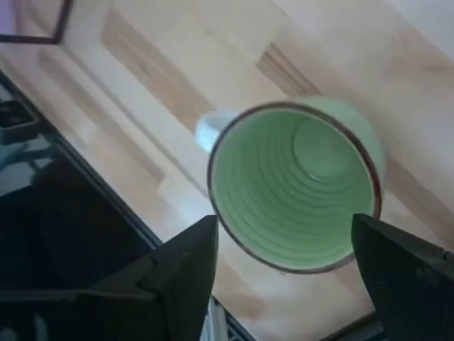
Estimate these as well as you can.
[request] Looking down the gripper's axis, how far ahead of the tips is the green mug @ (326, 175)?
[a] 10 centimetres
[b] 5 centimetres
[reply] [a]
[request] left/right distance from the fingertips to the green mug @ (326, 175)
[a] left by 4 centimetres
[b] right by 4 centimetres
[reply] [b]
